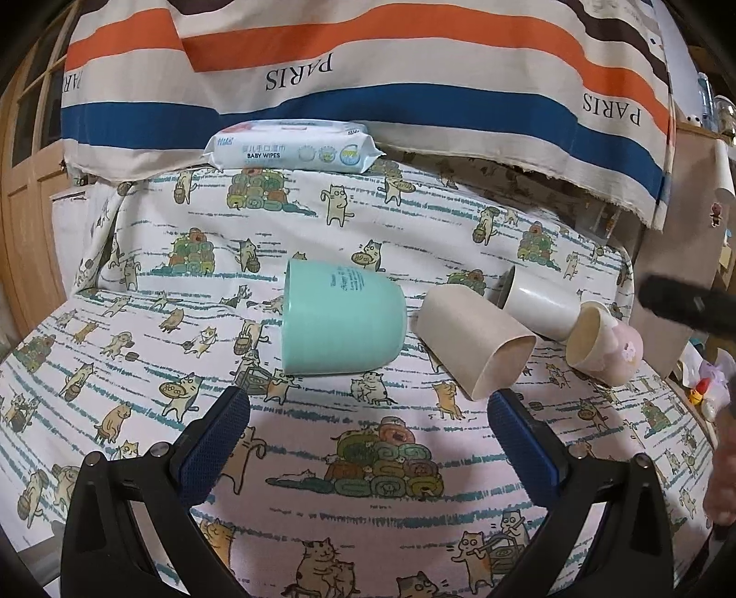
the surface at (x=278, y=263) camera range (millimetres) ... 352
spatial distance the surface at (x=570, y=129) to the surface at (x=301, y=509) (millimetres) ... 510
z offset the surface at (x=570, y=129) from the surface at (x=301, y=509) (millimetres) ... 135
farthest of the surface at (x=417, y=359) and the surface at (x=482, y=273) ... surface at (x=482, y=273)
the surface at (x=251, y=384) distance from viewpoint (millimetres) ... 207
